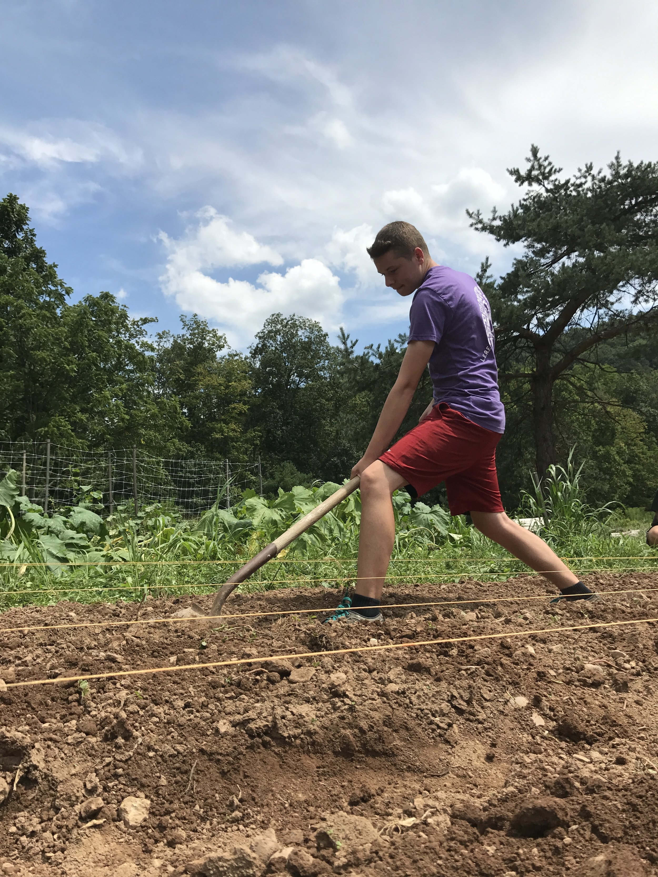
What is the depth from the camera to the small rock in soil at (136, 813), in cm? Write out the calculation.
Edges: (118, 811), (148, 811)
Real size parallel to the image plane ~ 7.1 cm
Size in pixels = 148 - 118 = 30 px
Focal length ~ 620 px
Distance = focal length * real size / size in pixels = 620 * 7.1 / 30 = 146.7 cm
